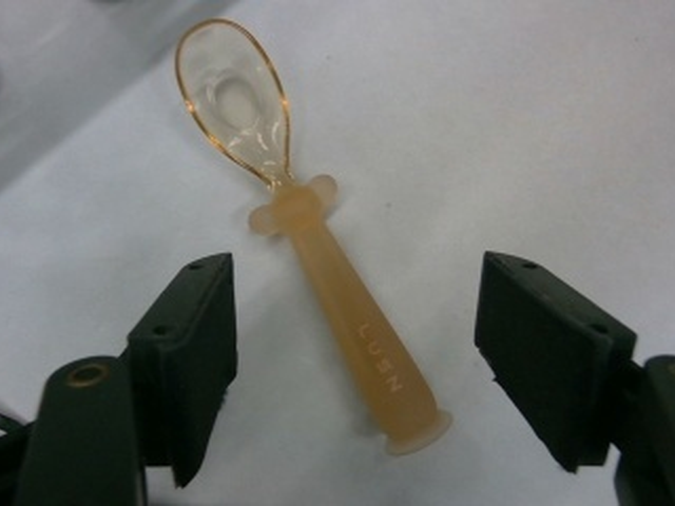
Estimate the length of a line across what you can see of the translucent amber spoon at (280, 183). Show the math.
Real size ≈ 14.0 cm
Endpoints: (198, 26), (420, 448)
Size in pixels = √((420 - 198)² + (448 - 26)²) = 477 px
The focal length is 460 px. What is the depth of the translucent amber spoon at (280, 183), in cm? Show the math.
Depth = focal length × real size / size in pixels = 460 × 14.0 / 477 = 13.5 cm
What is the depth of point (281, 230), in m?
0.130
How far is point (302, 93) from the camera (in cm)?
14.2
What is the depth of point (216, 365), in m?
0.082
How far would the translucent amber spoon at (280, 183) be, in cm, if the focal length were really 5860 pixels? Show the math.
Depth = focal length × real size / size in pixels = 5860 × 14.0 / 477 = 172.0 cm
